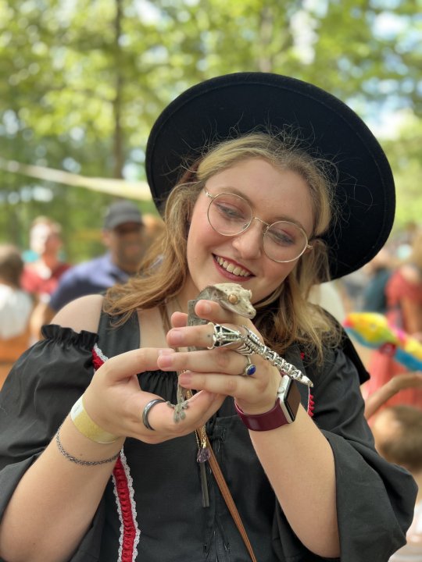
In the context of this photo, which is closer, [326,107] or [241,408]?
[241,408]

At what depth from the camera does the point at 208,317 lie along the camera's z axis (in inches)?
50.3

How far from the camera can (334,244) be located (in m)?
2.15

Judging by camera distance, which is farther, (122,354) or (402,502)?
(402,502)

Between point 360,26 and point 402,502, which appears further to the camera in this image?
point 360,26

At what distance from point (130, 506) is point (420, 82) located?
11.3 meters

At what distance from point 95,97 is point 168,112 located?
1069cm

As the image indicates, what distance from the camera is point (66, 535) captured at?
1542mm

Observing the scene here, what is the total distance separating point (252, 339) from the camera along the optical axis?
132 centimetres

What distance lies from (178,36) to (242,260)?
10383 mm

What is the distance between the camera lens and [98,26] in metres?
10.8

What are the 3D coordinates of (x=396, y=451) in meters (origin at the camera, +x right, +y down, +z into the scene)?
(0.94, 0.86, 3.20)

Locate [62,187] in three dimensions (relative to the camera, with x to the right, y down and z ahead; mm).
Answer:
(-5503, -3452, 23375)

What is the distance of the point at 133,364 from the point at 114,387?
0.24ft

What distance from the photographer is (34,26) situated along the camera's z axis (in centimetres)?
1052

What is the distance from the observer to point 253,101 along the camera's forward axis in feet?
6.23

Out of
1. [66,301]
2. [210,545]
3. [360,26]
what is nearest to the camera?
[210,545]

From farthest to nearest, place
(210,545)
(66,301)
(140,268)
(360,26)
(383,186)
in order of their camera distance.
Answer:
(360,26) > (66,301) > (140,268) > (383,186) > (210,545)

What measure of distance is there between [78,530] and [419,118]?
473 inches

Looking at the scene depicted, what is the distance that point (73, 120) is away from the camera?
13.7m

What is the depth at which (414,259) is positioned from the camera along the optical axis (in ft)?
19.6

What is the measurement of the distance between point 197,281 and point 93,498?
0.63m

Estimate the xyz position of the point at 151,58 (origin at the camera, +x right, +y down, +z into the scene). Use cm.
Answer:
(-109, -409, 1164)
